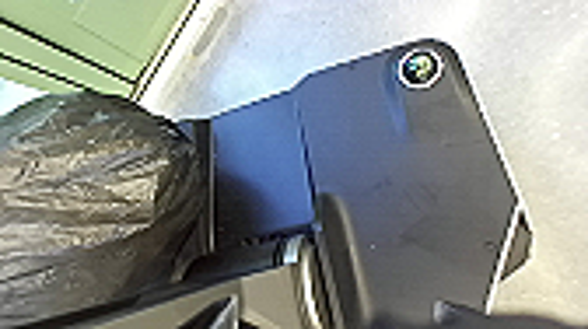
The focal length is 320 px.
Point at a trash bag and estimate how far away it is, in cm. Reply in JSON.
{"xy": [103, 187], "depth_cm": 32.1}
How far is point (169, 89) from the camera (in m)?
0.968
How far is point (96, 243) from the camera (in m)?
0.309
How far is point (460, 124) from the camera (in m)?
0.406
